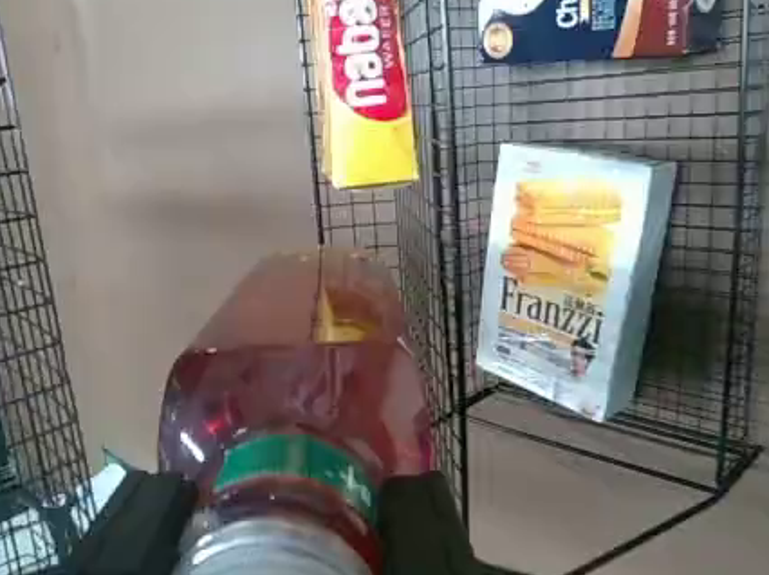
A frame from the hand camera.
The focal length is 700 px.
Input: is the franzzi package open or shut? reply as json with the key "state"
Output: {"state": "shut"}
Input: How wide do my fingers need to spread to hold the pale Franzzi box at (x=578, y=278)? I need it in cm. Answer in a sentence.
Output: My estimate is 10.2 cm.
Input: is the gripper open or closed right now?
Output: closed around something
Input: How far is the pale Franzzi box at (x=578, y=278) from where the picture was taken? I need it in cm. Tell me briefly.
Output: About 41.4 cm from the camera.
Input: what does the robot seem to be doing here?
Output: moving a bottle near a wire rack
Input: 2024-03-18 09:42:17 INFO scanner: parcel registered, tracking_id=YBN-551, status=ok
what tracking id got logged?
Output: YBN-551
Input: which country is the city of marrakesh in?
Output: marrakesh is in morocco.
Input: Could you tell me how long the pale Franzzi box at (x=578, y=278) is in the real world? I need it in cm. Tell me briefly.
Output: About 15.8 cm.
